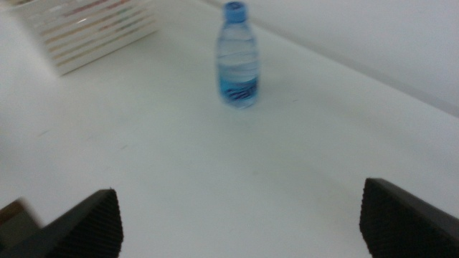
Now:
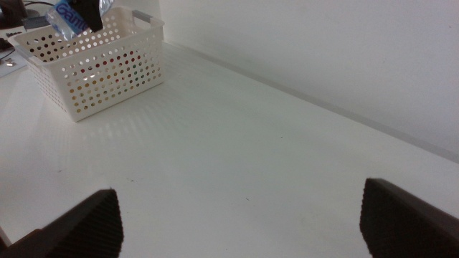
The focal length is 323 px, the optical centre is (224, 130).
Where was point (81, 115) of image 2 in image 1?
[63, 70]
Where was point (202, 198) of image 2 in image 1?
[202, 169]
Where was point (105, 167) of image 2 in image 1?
[92, 131]
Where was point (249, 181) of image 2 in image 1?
[255, 149]
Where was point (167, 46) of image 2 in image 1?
out of view
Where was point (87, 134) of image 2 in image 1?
[72, 92]
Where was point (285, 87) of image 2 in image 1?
[297, 35]
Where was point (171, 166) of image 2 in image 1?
[167, 131]
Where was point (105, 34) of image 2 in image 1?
out of view
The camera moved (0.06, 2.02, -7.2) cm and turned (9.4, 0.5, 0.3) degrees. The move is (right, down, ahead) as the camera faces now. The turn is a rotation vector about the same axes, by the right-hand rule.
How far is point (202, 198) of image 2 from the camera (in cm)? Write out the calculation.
Same point in image 1: (202, 169)
Lens distortion: small
With the camera's turn undone = (202, 169) rotated by (-9.4, -0.5, -0.3) degrees = (199, 225)
Parallax in y = 225 - 198 = 27 px
Pixels from centre = 225 - 130 = 95 px
Depth = (focal length × move down - pixels from centre × move ahead) / parallax = (323 × 2.02 - 95 × (-7.2)) / 27 = (652.46 - (-684)) / 27 = 1336.46 / 27 = 49.5 cm
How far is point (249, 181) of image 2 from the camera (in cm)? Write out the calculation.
Same point in image 1: (255, 149)
Lens distortion: small
With the camera's turn undone = (255, 149) rotated by (-9.4, -0.5, -0.3) degrees = (253, 203)
Parallax in y = 203 - 181 = 22 px
Pixels from centre = 203 - 130 = 73 px
Depth = (focal length × move down - pixels from centre × move ahead) / parallax = (323 × 2.02 - 73 × (-7.2)) / 22 = (652.46 - (-525.6)) / 22 = 1178.06 / 22 = 53.5 cm
